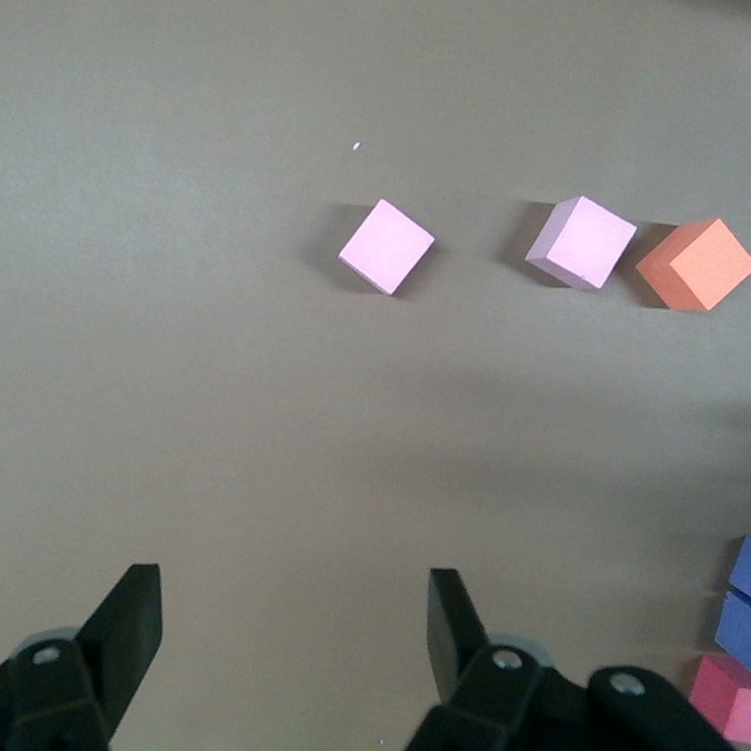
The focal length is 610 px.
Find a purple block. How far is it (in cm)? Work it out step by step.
Position in the image: (582, 241)
Edge pixels: (547, 223), (615, 264)
Apparent size = √((615 − 547)² + (264 − 223)²) = 79 px
Physical size ≈ 7.4 cm
Distance from the camera = focal length × physical size / apparent size = 610 × 7.4 / 79 = 57.1 cm
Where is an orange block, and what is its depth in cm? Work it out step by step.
Position in the image: (700, 262)
Edge pixels: (670, 235), (724, 296)
Apparent size = √((724 − 670)² + (296 − 235)²) = 81 px
Physical size ≈ 7.8 cm
Distance from the camera = focal length × physical size / apparent size = 610 × 7.8 / 81 = 58.7 cm
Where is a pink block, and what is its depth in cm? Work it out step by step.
Position in the image: (387, 246)
Edge pixels: (364, 275), (407, 220)
Apparent size = √((407 − 364)² + (275 − 220)²) = 70 px
Physical size ≈ 6.2 cm
Distance from the camera = focal length × physical size / apparent size = 610 × 6.2 / 70 = 54.0 cm
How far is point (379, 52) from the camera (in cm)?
57.3
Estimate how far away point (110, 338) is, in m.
0.608
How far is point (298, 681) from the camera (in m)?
0.670
